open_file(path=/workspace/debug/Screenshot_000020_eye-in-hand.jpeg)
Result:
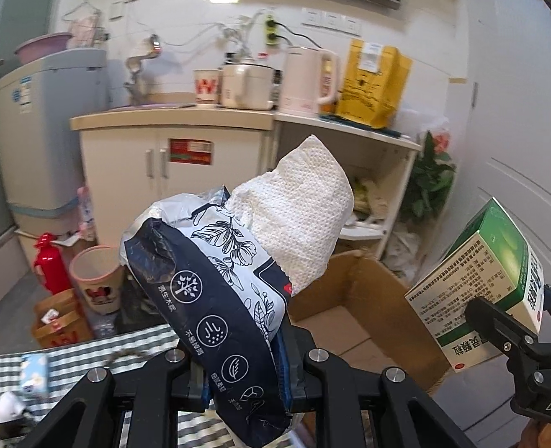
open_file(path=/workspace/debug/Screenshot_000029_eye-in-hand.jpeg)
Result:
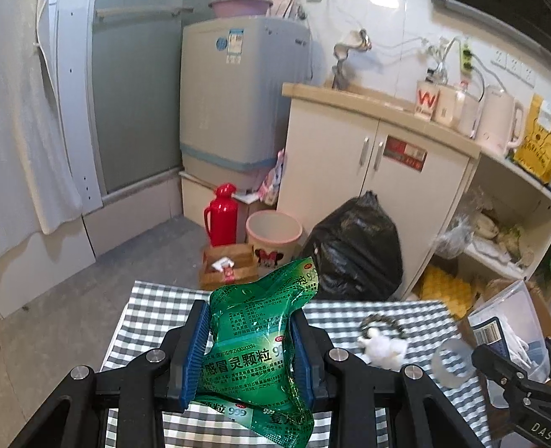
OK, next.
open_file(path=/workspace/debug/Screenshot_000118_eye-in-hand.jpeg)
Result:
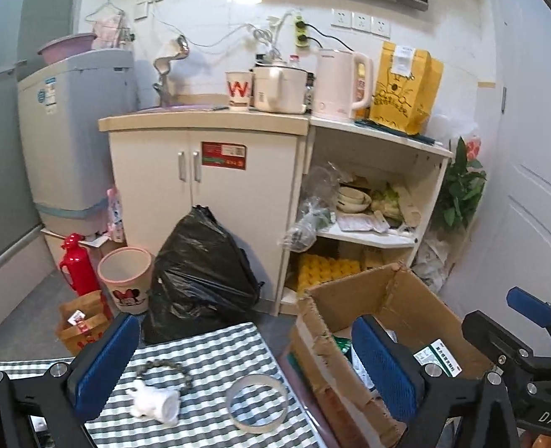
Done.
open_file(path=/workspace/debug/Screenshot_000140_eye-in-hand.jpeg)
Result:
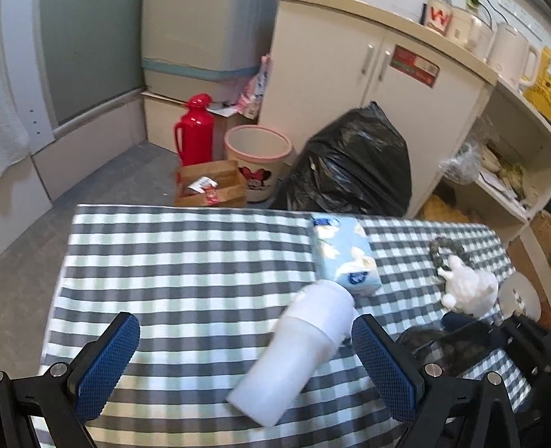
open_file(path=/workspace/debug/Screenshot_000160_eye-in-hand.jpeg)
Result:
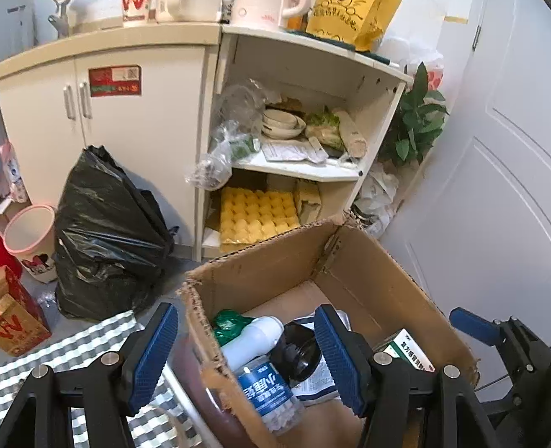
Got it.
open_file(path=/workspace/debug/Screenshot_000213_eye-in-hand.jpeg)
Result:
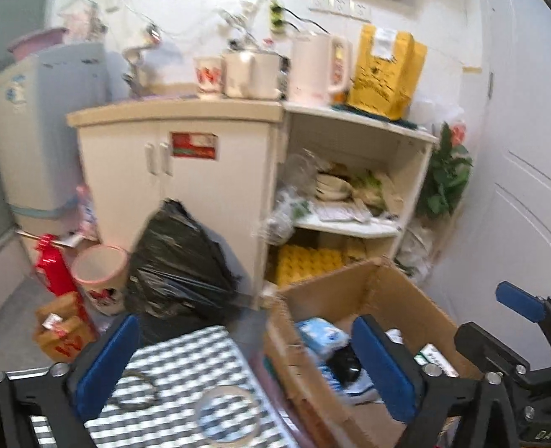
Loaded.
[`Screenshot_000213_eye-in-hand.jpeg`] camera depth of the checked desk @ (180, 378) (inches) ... 12
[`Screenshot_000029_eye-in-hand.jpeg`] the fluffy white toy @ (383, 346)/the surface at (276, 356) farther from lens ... fluffy white toy @ (383, 346)
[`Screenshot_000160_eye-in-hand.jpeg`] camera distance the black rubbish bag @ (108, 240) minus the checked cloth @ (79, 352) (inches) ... 15
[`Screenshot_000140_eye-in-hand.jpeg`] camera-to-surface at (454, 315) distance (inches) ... 6
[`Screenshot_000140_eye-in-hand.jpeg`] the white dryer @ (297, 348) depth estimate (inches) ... 5
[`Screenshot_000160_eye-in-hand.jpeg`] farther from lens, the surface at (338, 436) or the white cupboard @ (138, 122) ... white cupboard @ (138, 122)
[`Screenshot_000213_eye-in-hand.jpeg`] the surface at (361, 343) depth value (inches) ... 4
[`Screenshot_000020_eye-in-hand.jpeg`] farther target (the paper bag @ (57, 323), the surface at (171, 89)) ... surface at (171, 89)
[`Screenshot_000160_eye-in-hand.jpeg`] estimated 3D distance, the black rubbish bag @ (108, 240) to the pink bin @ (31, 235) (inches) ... 18
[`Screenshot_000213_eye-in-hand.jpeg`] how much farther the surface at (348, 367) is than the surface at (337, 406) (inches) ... 5
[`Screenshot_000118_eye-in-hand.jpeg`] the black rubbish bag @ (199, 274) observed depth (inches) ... 32
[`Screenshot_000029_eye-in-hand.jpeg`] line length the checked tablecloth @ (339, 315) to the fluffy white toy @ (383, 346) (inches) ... 4
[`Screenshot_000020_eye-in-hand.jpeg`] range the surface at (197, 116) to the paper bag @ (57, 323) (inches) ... 31
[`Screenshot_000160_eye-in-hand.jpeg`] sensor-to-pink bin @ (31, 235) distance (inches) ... 25
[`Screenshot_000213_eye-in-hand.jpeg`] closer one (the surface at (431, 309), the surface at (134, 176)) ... surface at (431, 309)
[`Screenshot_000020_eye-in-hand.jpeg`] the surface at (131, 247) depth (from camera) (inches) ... 3
